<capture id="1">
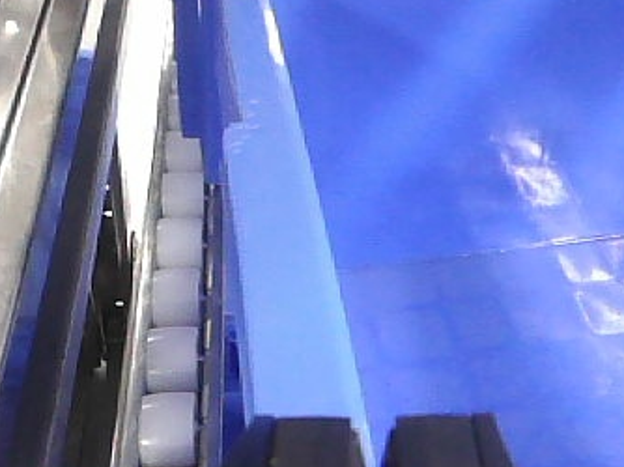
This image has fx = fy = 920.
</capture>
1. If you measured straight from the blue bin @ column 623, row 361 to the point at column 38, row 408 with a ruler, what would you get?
Approximately 253 mm
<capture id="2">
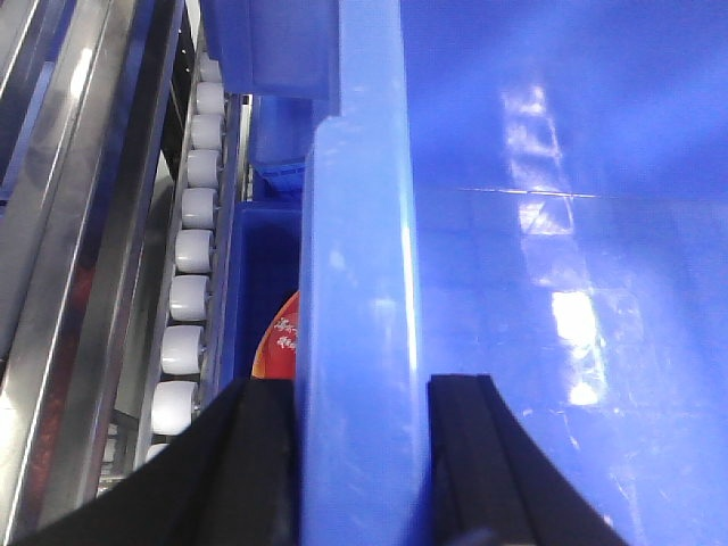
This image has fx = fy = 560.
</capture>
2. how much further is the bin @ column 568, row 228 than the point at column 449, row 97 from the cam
Approximately 63 mm
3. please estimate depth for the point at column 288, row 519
Approximately 77 mm
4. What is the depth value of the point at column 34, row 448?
Approximately 299 mm
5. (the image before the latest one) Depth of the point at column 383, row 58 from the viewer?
Approximately 365 mm
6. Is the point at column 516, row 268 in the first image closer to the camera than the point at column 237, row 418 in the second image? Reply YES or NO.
NO
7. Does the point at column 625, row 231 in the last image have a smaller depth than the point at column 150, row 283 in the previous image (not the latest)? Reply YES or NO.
YES
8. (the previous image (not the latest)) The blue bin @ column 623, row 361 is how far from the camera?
Approximately 400 mm
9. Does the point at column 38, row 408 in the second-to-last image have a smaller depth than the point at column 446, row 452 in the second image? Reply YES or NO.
NO
